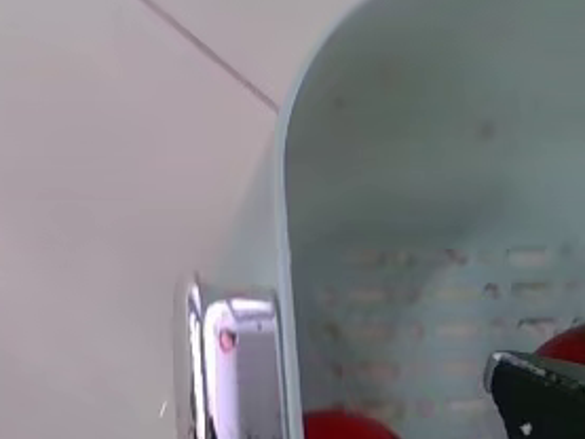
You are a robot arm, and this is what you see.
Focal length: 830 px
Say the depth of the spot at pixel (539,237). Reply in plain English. The z-distance from the camera to the spot at pixel (539,237) is 0.184 metres.
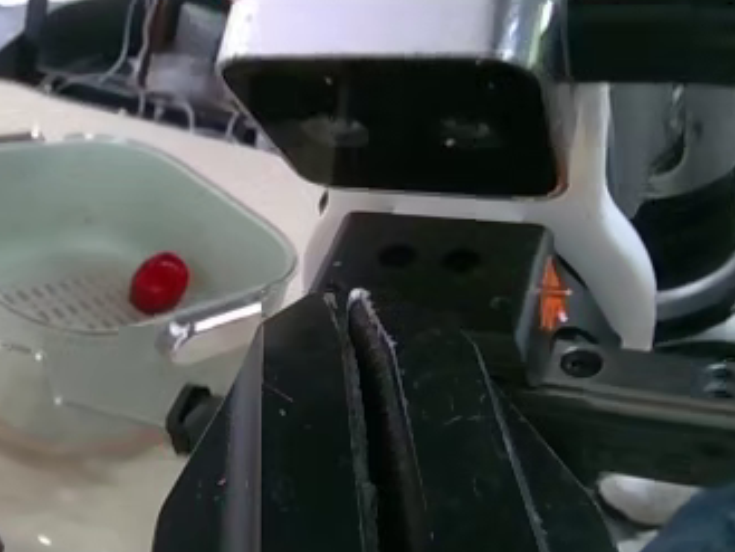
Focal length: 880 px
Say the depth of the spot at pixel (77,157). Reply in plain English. The z-distance from the camera to the spot at pixel (77,157) is 0.425 metres.
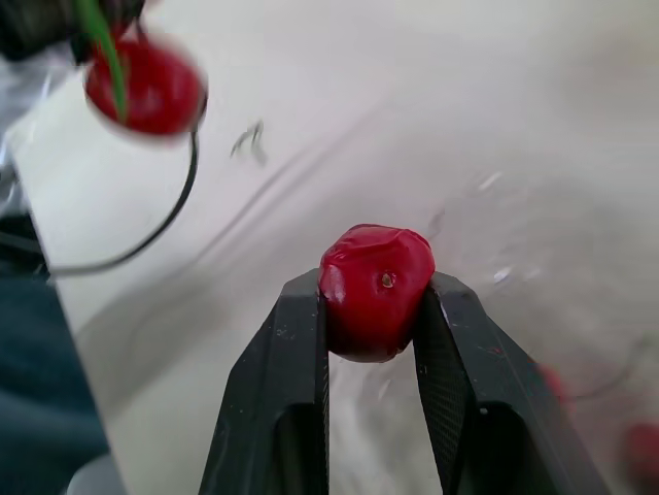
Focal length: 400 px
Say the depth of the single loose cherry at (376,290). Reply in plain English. The z-distance from the camera to the single loose cherry at (376,290) is 0.077 metres.
